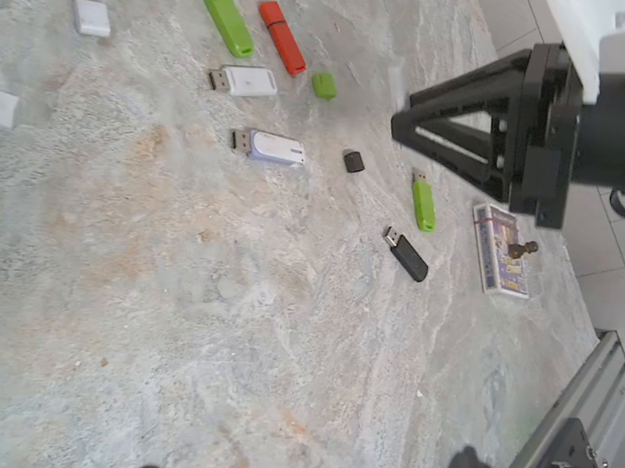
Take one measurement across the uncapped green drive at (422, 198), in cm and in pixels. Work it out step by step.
Real size ≈ 5.4 cm
Endpoints: (419, 170), (427, 232)
Size in the image = √((427 - 419)² + (232 - 170)²) = 63 px
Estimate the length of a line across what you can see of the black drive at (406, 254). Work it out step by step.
Real size ≈ 5.3 cm
Endpoints: (386, 228), (425, 279)
Size in the image = √((425 - 386)² + (279 - 228)²) = 64 px
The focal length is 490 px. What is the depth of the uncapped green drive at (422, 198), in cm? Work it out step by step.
Distance from the camera = focal length · real size / size in the image = 490 · 5.4 / 63 = 42.0 cm
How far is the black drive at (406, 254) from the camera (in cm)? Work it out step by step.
Distance from the camera = focal length · real size / size in the image = 490 · 5.3 / 64 = 40.6 cm
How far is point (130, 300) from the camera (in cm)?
25.2
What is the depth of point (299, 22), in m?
0.402
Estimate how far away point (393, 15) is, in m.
0.510
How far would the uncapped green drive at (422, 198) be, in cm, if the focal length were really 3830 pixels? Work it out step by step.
Distance from the camera = focal length · real size / size in the image = 3830 · 5.4 / 63 = 328.3 cm
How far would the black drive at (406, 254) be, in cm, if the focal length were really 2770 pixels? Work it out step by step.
Distance from the camera = focal length · real size / size in the image = 2770 · 5.3 / 64 = 229.4 cm
